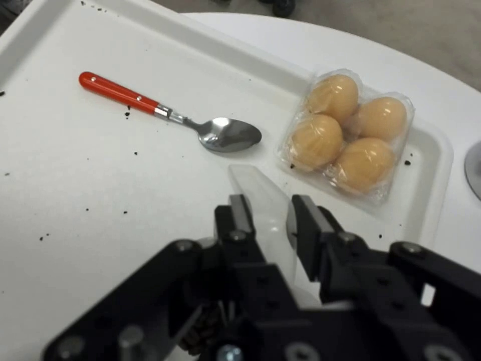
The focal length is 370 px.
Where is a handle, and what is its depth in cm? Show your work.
Position in the image: (94, 83)
Edges: (79, 76), (156, 109)
Size in the image = sqrt((156 - 79)**2 + (109 - 76)**2) = 84 px
Real size ~ 8.1 cm
Distance = focal length * real size / size in the image = 370 * 8.1 / 84 = 35.7 cm
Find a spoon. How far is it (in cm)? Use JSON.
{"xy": [228, 134], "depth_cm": 35.0}
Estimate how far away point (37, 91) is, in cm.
36.3
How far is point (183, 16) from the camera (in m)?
0.38
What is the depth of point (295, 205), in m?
0.16
